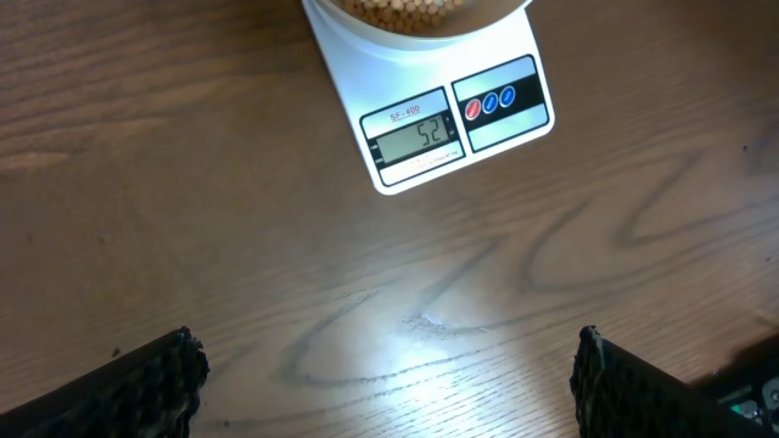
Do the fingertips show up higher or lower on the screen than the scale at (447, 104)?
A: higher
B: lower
B

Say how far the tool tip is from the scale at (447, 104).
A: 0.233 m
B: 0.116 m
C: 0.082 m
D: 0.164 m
A

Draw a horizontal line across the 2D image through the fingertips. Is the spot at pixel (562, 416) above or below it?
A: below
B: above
A

